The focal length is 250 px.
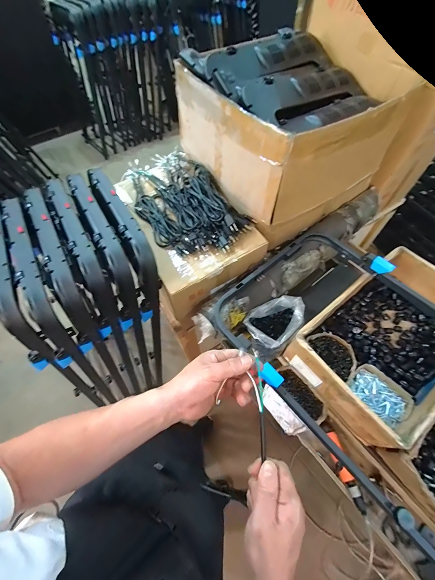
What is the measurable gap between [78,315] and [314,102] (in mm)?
904

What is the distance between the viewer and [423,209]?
1.579 m

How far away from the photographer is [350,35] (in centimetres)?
82.3

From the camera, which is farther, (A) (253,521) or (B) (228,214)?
(B) (228,214)

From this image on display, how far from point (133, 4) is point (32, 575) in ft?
9.565

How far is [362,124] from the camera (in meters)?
0.617

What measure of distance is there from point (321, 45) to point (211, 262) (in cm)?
84.3

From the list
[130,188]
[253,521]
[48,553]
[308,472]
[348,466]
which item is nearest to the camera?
[48,553]

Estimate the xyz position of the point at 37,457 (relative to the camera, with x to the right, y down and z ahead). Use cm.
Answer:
(-24.3, 22.6, 33.5)

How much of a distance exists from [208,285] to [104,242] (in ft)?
0.994

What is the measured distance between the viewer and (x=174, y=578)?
0.908ft

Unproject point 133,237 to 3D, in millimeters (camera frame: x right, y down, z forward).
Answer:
(-215, -134, 634)

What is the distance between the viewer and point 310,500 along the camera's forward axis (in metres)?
1.270

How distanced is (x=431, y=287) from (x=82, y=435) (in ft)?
3.407

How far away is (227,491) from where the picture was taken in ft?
1.808

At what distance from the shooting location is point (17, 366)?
1.662 meters

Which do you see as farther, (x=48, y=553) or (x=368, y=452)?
(x=368, y=452)

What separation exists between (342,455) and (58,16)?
308.2cm

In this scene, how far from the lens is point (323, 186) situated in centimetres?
73.8

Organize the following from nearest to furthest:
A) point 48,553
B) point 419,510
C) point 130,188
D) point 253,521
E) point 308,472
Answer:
point 48,553 → point 253,521 → point 419,510 → point 130,188 → point 308,472

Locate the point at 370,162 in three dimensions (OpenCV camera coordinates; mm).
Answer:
(516, -430, 837)

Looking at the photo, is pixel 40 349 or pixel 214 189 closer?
pixel 40 349

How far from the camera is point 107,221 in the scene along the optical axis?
666 mm
